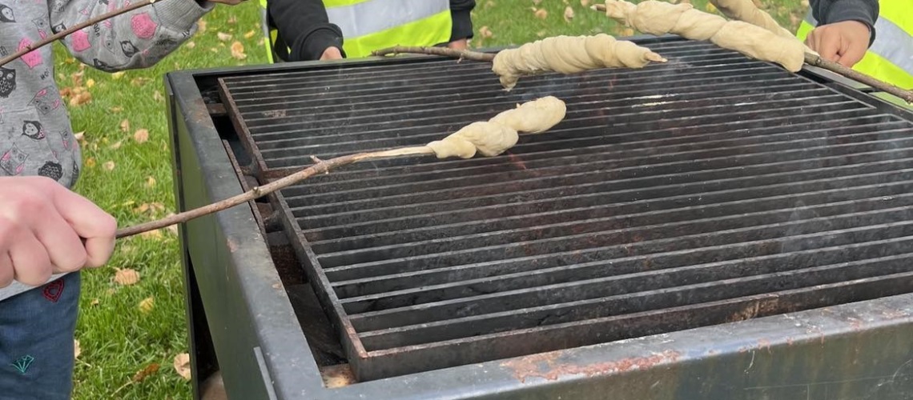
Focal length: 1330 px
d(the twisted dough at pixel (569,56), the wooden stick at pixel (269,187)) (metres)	0.44
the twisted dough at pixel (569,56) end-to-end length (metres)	0.19
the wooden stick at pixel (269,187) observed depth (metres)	1.21
